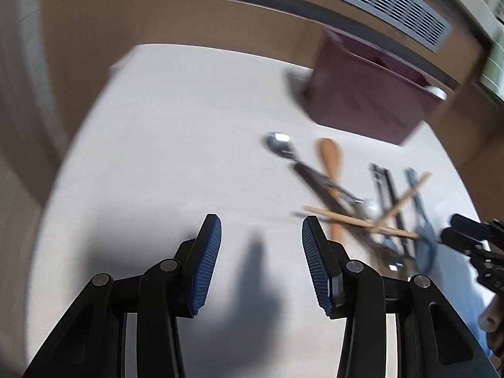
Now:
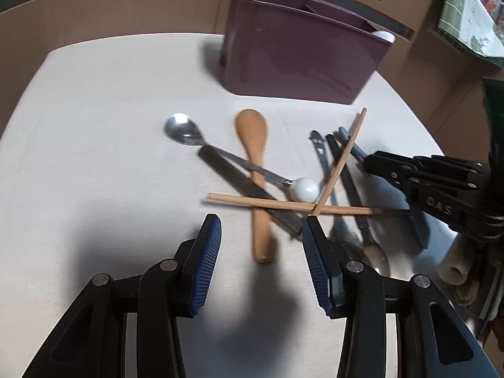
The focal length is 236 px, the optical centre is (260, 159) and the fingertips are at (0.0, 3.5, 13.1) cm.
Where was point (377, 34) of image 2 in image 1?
[431, 90]
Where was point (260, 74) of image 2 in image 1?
[339, 111]
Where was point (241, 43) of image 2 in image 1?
[329, 83]
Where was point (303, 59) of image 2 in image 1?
[373, 104]
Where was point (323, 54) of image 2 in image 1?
[387, 102]
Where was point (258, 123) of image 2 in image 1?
[336, 151]
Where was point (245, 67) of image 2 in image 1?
[329, 103]
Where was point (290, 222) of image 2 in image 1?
[358, 233]
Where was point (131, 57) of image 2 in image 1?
[226, 71]
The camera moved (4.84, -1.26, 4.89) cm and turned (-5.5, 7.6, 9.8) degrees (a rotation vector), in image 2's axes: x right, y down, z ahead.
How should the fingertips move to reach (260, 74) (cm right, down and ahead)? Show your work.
Match in image 1: (339, 111)
Lens distortion: too large to triangulate
Estimated depth: about 22.9 cm
Right of the camera: about 0.1 cm
Down from the camera: about -8.6 cm
Offset = (right, down, depth) - fingertips = (0.1, -8.6, 22.9) - (0.0, 3.5, 13.1) = (0.1, -12.1, 9.8) cm
Between the fingers? no
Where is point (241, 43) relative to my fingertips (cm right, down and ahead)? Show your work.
Match in image 1: (329, 83)
Lens distortion: too large to triangulate
Estimated depth: about 19.8 cm
Right of the camera: about -1.7 cm
Down from the camera: about -10.6 cm
Offset = (right, down, depth) - fingertips = (-1.7, -10.6, 19.8) - (0.0, 3.5, 13.1) = (-1.7, -14.1, 6.7) cm
Between the fingers? no
